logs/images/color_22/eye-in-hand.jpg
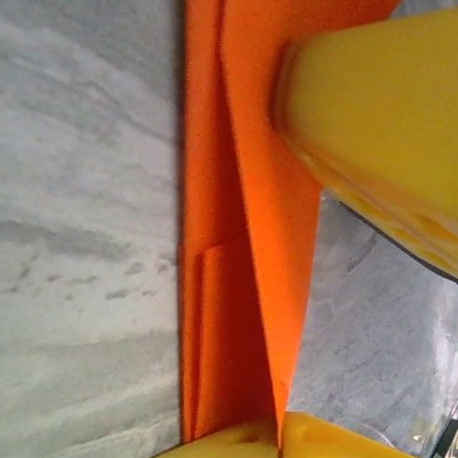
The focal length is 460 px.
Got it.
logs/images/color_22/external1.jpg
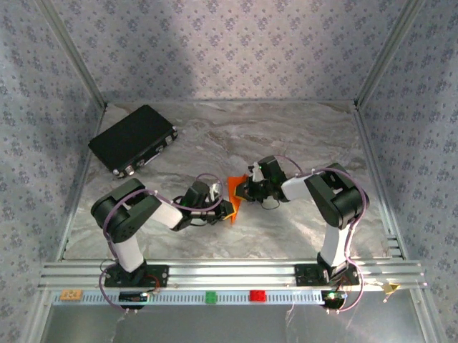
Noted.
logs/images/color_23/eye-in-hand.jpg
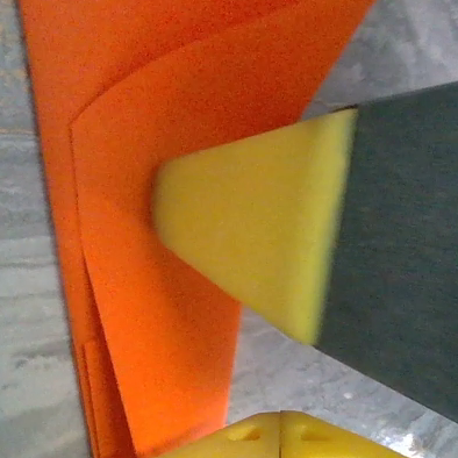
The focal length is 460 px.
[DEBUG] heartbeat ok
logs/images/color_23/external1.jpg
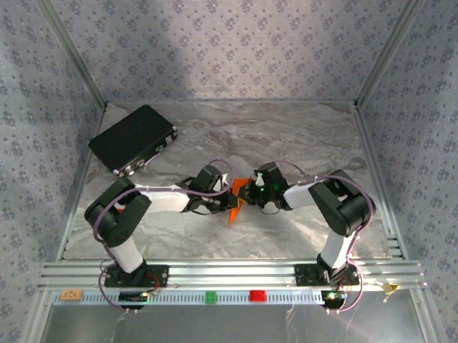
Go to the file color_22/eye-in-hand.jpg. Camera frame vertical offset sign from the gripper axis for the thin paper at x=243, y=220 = up
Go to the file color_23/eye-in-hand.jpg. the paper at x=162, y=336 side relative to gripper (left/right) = left
